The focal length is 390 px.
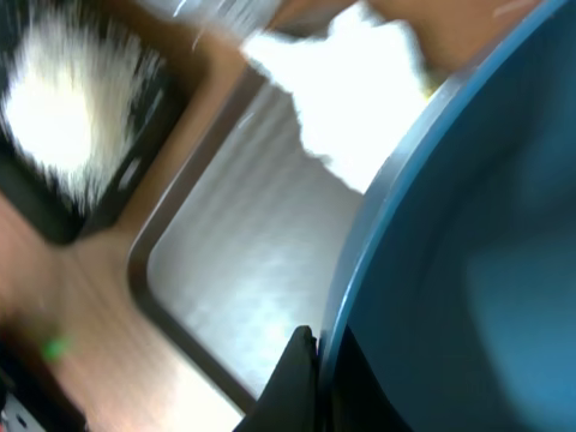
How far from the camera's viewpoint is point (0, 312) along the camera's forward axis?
44.0cm

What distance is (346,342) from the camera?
78 millimetres

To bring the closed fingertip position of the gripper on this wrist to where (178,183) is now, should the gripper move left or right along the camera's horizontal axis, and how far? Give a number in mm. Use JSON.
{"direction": "left", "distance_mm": 101}

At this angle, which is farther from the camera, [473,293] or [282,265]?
[282,265]

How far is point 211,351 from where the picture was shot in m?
0.349

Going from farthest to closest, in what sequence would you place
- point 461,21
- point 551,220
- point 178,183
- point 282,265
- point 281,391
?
point 178,183
point 282,265
point 461,21
point 551,220
point 281,391

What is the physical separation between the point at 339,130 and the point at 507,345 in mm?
193

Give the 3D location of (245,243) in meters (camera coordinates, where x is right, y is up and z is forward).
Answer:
(-0.035, -0.023, 0.330)

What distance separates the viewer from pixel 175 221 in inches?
13.88

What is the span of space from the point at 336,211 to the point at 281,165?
0.192 feet

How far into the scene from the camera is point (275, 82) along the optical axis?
310 mm

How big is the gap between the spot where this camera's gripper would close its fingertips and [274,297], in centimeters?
23.2

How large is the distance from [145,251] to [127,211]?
41 mm

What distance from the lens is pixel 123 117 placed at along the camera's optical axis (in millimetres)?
361

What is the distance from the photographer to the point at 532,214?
0.110 meters

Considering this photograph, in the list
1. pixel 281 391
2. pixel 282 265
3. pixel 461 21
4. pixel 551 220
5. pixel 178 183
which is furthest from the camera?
pixel 178 183

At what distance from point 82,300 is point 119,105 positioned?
19.6 cm

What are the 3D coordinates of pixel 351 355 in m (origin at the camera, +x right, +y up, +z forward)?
(0.012, -0.027, 0.073)

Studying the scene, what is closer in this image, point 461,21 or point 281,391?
point 281,391

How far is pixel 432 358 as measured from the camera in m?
0.116

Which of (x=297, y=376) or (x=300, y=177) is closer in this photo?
(x=297, y=376)

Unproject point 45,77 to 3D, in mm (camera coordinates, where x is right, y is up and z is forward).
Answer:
(-236, 135, 389)

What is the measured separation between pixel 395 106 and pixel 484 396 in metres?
0.190

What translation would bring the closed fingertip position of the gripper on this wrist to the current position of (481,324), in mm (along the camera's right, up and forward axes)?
(55, 1, 22)

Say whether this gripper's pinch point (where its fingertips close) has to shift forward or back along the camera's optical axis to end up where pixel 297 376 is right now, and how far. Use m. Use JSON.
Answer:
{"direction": "back", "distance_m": 0.028}

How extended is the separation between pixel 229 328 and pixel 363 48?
9.75 inches

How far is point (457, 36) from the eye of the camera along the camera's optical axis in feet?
0.870
